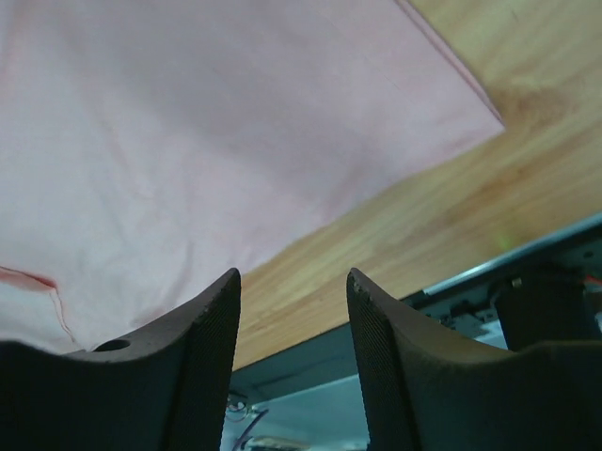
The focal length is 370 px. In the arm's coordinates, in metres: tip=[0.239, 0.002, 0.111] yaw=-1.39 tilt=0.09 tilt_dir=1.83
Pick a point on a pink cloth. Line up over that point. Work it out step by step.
Pink cloth: at (182, 136)
Going straight down, the gripper lands at: (309, 131)
Error right in the image ≈ -0.076 m
Error up in the image ≈ -0.006 m
Image right, in the arm's axes = (cos(yaw), sin(yaw)) = (cos(-1.39), sin(-1.39)) = (0.180, -0.984)
Image up, in the arm's axes = (-sin(yaw), cos(yaw)) = (0.984, 0.180)
Move = error right × image right + error up × image up = -0.076 × (0.180, -0.984) + (-0.006) × (0.984, 0.180) = (-0.020, 0.074) m
New position = tip + move = (0.239, 0.002) + (-0.020, 0.074) = (0.219, 0.076) m
Length of the move = √((-0.020)² + 0.074²) = 0.077 m
Lined up already (within 0.02 m)? 0.077 ≥ 0.02, so no
